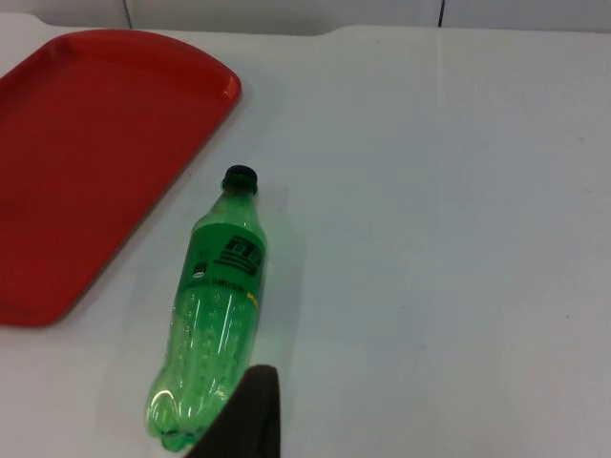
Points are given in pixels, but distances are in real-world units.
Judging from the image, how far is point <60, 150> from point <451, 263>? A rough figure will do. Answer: Approx. 16 inches.
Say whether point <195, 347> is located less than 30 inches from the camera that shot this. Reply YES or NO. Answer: YES.
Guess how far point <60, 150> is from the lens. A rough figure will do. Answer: Approx. 23 inches.
